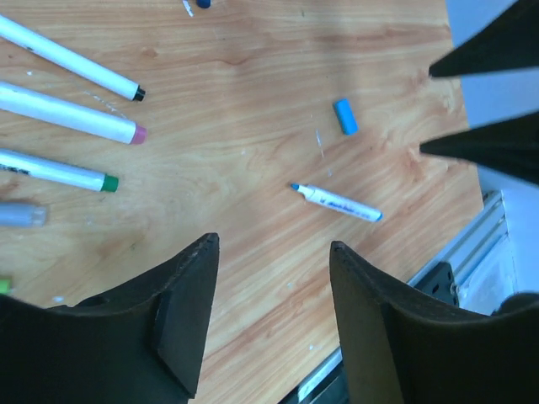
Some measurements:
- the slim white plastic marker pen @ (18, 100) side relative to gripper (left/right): Left.
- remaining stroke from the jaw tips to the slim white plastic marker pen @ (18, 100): 2 inches.
